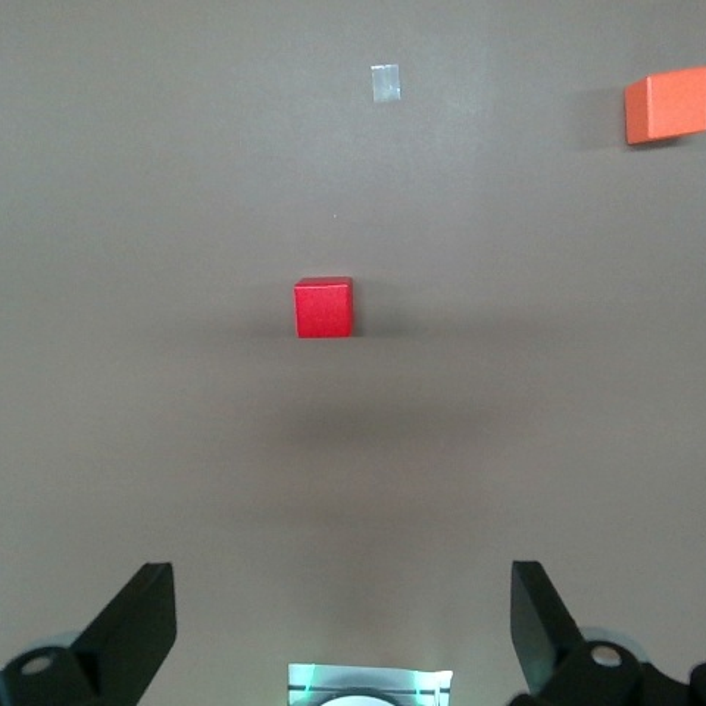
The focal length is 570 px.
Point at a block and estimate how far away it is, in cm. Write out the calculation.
Position in the image: (667, 103)
Edge pixels: (663, 73), (673, 137)
Apparent size = sqrt((673 - 663)**2 + (137 - 73)**2) = 65 px
Physical size ~ 5.1 cm
Depth = focal length * physical size / apparent size = 570 * 5.1 / 65 = 44.7 cm
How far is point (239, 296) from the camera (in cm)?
56.1
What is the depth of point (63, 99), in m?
0.516
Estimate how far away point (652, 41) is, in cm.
49.1
